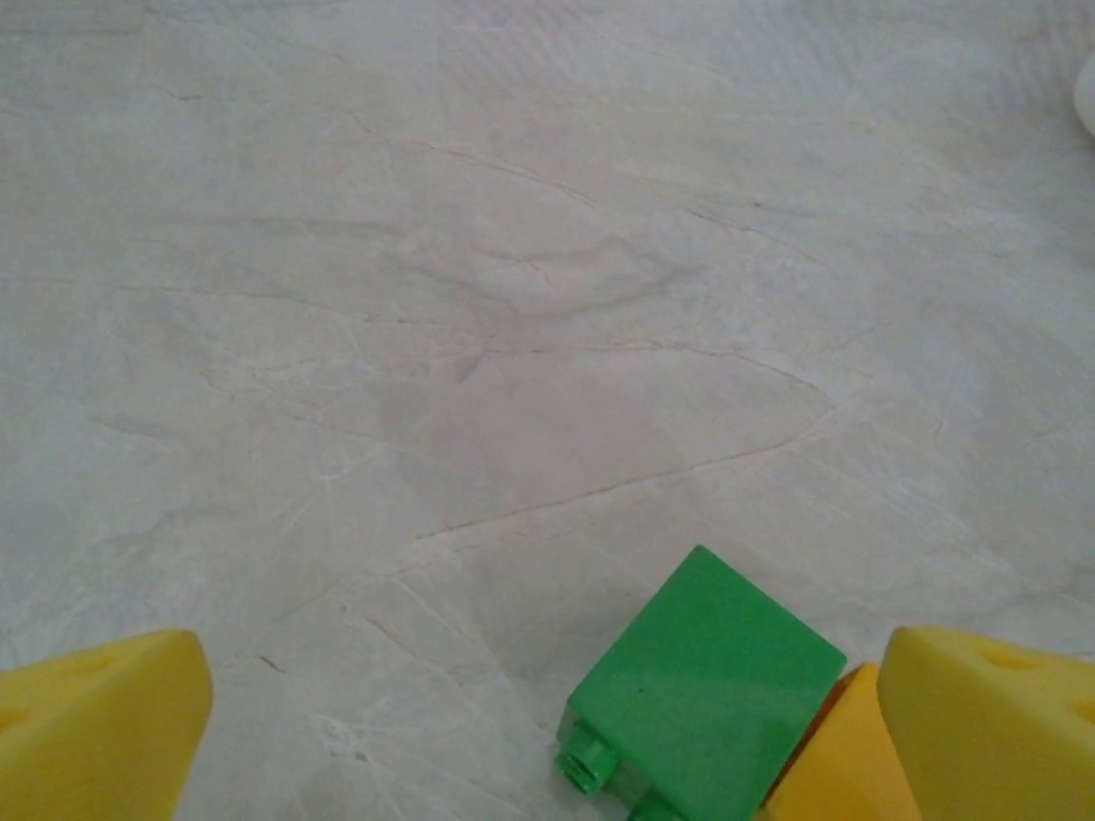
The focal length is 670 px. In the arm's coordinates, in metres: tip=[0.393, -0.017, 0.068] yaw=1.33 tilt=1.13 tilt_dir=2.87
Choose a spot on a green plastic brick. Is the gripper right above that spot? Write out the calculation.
Green plastic brick: at (705, 681)
Where the gripper would land: (526, 749)
Gap right in the image ≈ 0.028 m
Gap up in the image ≈ 0.004 m
Image right, in the arm's axes = (cos(yaw), sin(yaw)) = (cos(1.33), sin(1.33)) = (0.238, 0.971)
Image up, in the arm's axes = (-sin(yaw), cos(yaw)) = (-0.971, 0.238)
Move = gap right · image right + gap up · image up = 0.028 · (0.238, 0.971) + 0.004 · (-0.971, 0.238) = (0.003, 0.028) m
New position = tip + move = (0.393, -0.017) + (0.003, 0.028) = (0.396, 0.011) m
Distance to move = √(0.003² + 0.028²) = 0.028 m
Lined up (within 0.02 m)? 0.028 ≥ 0.02, so no
